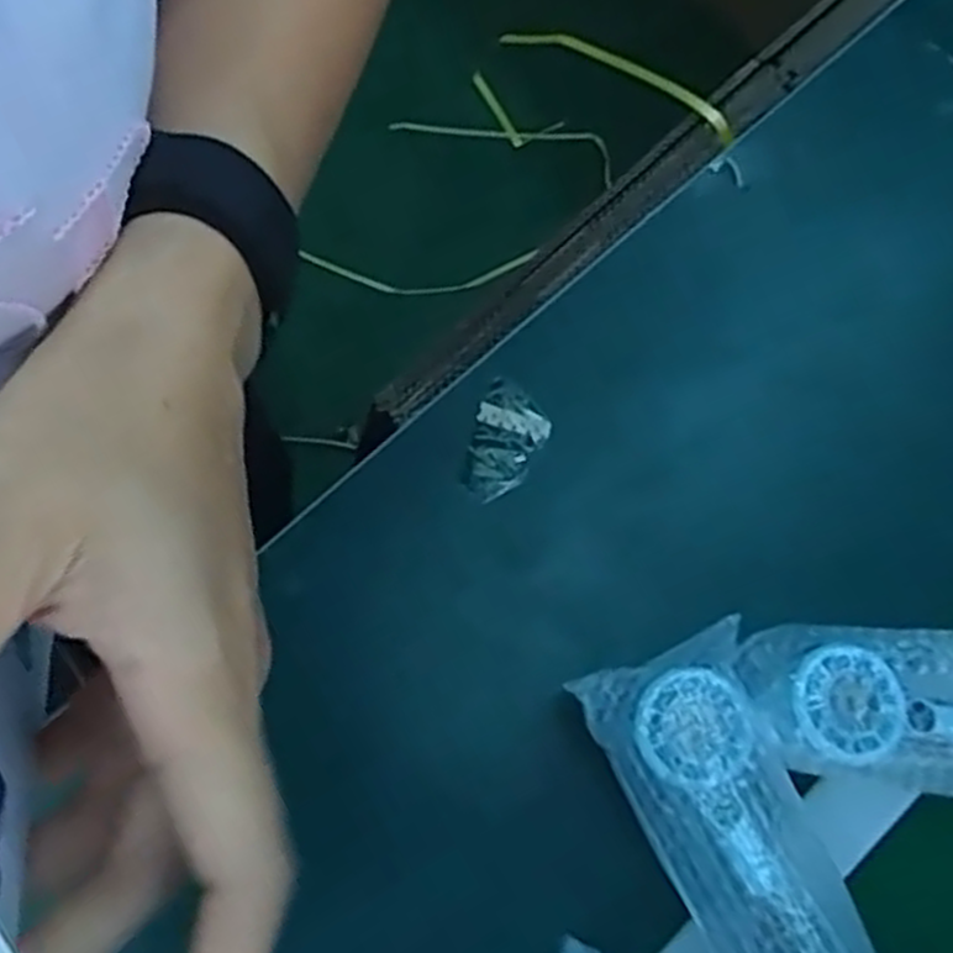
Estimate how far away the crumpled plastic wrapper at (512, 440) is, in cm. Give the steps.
Edge pixels: (529, 395), (469, 491)
Real span ≈ 6.8 cm
Span in pixels = √((529 - 469)² + (491 - 395)²) = 113 px
Focal length ≈ 970 px
Distance from the camera = focal length · real span / span in pixels = 970 · 6.8 / 113 = 58.4 cm
